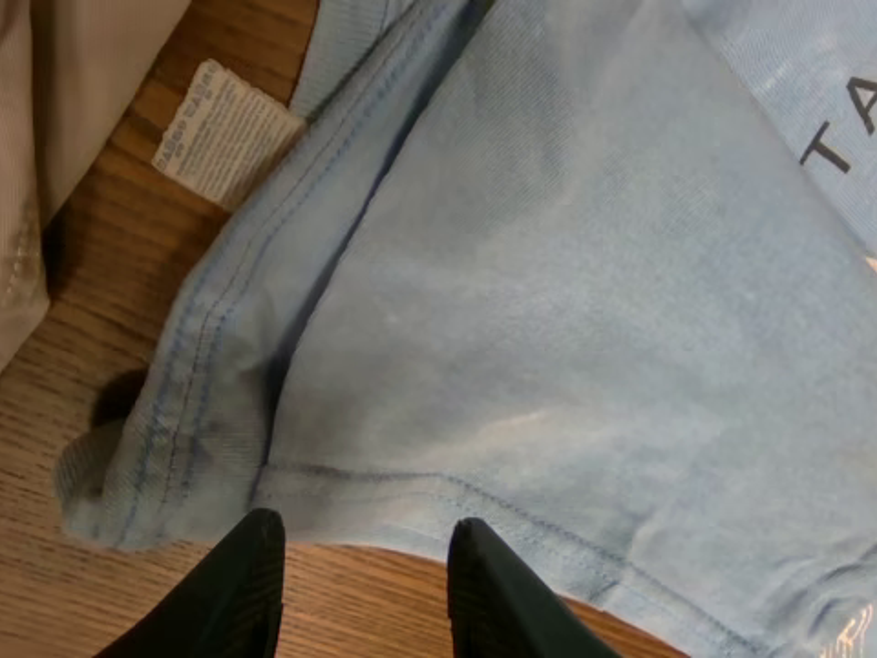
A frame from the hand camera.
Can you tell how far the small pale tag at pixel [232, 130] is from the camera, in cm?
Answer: Approx. 13.3 cm
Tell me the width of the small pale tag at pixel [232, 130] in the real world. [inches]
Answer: Approx. 0.9 in
